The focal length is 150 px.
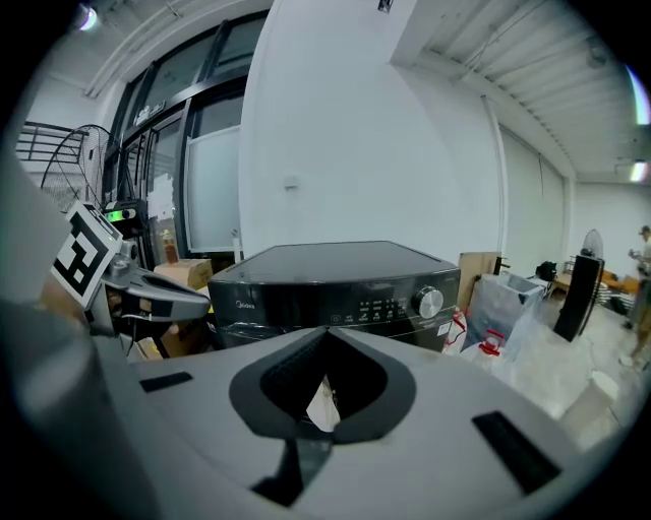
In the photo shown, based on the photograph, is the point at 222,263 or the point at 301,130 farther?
the point at 222,263

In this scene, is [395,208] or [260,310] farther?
[395,208]

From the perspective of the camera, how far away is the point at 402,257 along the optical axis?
1.409 feet

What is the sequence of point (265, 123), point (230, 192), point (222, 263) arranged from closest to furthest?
point (265, 123)
point (230, 192)
point (222, 263)

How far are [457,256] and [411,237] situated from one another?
52.1cm

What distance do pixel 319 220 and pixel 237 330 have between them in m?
0.83

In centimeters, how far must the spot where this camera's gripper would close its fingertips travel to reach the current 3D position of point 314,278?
19.5

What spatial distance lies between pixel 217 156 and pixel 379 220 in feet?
5.44

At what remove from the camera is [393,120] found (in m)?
0.87

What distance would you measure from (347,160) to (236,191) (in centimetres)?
104.8

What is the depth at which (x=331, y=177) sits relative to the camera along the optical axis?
3.159ft

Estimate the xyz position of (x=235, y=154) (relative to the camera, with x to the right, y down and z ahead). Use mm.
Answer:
(-887, -964, 1193)

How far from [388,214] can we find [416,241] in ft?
1.01

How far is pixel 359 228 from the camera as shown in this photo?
1037mm

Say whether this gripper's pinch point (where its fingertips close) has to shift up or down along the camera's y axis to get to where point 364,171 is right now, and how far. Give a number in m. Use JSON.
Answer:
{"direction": "up", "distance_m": 0.625}

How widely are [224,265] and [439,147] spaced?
2.32m

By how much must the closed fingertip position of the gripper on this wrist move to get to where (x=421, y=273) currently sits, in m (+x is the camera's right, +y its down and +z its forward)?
(0.202, -0.014, 0.183)

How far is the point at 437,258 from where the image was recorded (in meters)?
0.38

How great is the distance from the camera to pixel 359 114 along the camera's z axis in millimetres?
863

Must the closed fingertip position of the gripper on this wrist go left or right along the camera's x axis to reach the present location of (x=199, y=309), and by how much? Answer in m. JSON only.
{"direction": "left", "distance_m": 0.150}

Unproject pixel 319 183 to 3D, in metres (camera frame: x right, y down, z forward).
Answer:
(-0.053, -0.479, 0.970)

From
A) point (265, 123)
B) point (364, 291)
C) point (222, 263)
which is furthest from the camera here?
point (222, 263)

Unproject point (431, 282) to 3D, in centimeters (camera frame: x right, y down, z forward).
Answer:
(22.2, 6.0, 29.0)

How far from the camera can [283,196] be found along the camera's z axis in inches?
38.66

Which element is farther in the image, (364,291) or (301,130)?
(301,130)

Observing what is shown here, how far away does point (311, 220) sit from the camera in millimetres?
1020

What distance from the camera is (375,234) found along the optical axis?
104.9cm
